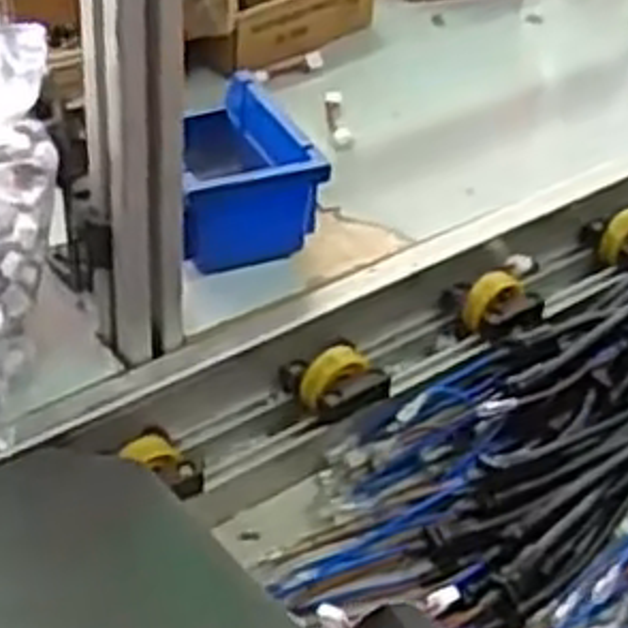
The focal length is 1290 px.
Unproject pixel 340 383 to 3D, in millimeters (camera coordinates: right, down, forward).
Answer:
(17, 45, 833)

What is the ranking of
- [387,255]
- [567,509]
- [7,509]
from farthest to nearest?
1. [387,255]
2. [567,509]
3. [7,509]

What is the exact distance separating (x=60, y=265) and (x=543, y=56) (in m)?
0.58

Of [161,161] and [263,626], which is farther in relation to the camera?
[161,161]

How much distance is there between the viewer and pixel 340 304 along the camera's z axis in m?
0.87

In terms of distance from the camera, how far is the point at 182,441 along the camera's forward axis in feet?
2.67

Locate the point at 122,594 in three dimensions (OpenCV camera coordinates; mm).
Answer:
(-96, 141, 646)

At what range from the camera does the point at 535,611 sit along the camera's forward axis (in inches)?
29.53

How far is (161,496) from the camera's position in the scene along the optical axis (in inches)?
27.82

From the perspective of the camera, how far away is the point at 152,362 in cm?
77.6

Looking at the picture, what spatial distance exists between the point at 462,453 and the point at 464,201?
0.21 metres

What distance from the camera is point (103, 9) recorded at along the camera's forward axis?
2.140 ft

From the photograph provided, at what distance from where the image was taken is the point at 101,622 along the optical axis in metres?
0.63

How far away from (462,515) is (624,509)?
116mm

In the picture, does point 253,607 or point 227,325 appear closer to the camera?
point 253,607

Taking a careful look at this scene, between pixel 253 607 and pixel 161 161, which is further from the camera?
pixel 161 161

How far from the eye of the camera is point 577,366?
2.849 feet

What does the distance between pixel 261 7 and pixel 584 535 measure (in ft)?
1.65

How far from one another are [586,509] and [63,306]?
0.35m

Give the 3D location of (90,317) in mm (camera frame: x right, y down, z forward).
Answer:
(-140, 2, 815)

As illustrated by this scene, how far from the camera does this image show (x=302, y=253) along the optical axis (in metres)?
0.89

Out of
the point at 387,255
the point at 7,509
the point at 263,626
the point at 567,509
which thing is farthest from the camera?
the point at 387,255

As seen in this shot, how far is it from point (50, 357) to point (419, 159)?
35.2 centimetres
